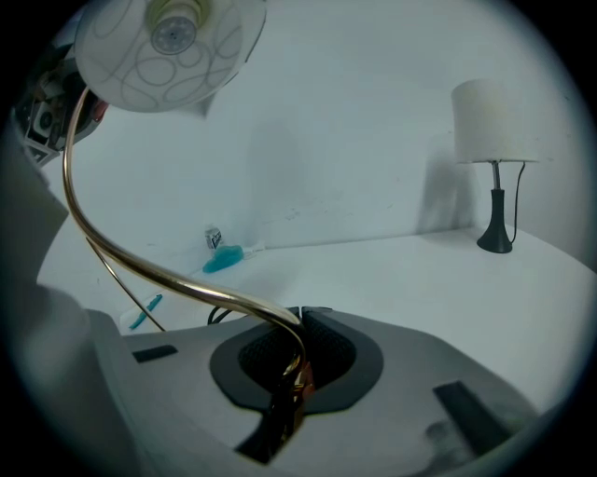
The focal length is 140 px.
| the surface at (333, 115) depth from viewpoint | 0.365m |
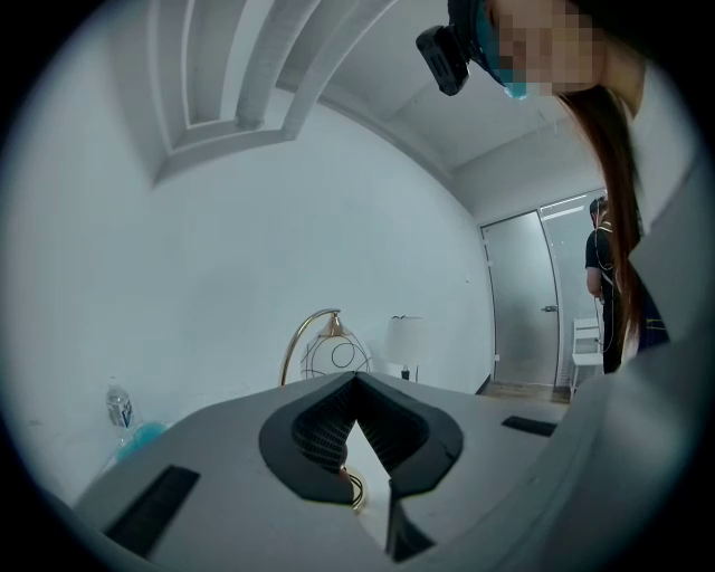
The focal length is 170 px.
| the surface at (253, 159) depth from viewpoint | 0.538m |
